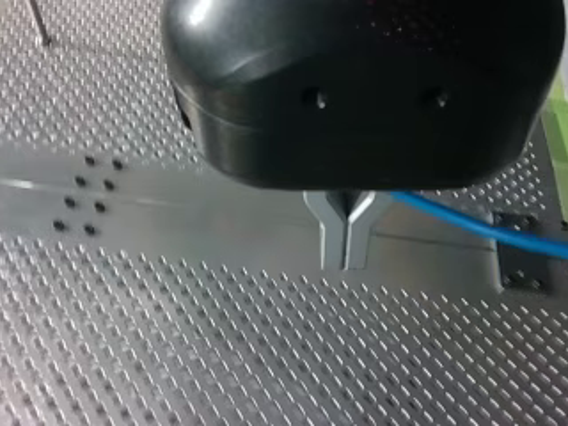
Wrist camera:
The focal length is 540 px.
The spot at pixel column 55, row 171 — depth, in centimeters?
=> 58.9
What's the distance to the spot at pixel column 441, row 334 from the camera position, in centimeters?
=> 50.2
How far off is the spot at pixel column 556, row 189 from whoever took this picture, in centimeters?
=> 62.5
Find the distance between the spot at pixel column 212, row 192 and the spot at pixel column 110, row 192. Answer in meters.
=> 0.105
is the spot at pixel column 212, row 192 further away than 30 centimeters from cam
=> Yes.
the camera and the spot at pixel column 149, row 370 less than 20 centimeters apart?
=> No.
